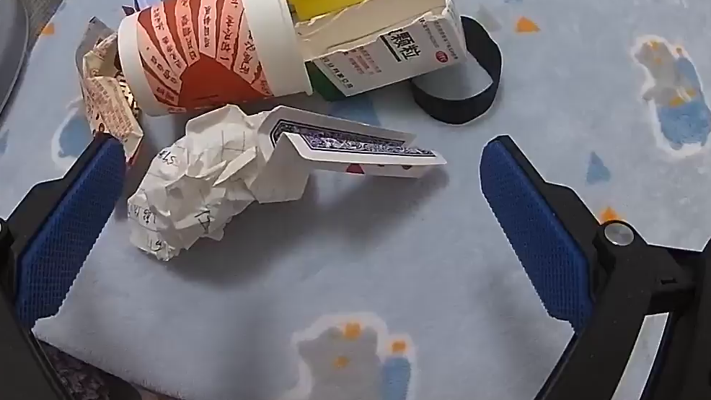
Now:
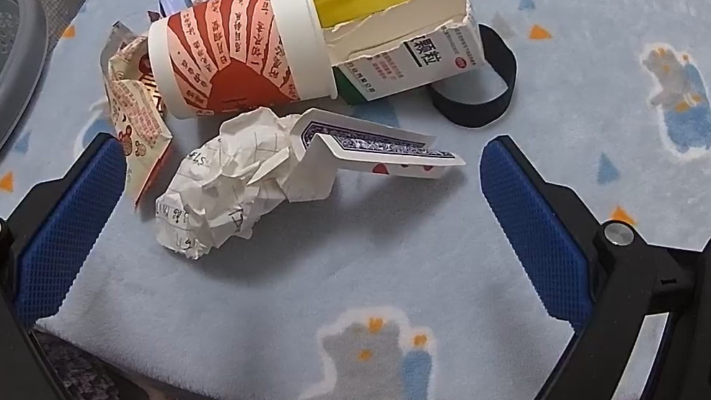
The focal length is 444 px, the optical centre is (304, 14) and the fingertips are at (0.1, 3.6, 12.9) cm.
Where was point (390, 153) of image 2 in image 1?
[365, 152]
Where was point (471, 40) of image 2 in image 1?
[451, 33]
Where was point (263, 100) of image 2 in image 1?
[235, 96]
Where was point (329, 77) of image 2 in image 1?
[302, 73]
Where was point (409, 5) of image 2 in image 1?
out of view
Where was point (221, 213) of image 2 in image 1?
[187, 214]
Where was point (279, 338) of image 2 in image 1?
[253, 343]
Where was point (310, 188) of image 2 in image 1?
[282, 189]
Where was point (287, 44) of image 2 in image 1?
[257, 39]
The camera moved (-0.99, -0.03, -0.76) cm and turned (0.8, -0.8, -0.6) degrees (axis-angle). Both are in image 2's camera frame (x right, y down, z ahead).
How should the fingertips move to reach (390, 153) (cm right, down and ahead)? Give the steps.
Same point in image 1: (365, 152)
Lens distortion: too large to triangulate
Depth by eye ≈ 17.1 cm
Right of the camera ≈ 3.5 cm
Down from the camera ≈ 5.6 cm
From the fingertips = (right, down, depth) − fingertips = (3.5, 5.6, 17.1) − (0.1, 3.6, 12.9) = (3.4, 2.0, 4.2) cm
Would closing now pinch that exact spot? no
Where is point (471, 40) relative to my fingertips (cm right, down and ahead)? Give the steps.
Same point in image 1: (451, 33)
Lens distortion: too large to triangulate
Depth by eye ≈ 19.2 cm
Right of the camera ≈ 7.6 cm
Down from the camera ≈ 1.2 cm
From the fingertips = (right, down, depth) − fingertips = (7.6, 1.2, 19.2) − (0.1, 3.6, 12.9) = (7.5, -2.4, 6.3) cm
Would closing now pinch that exact spot? no
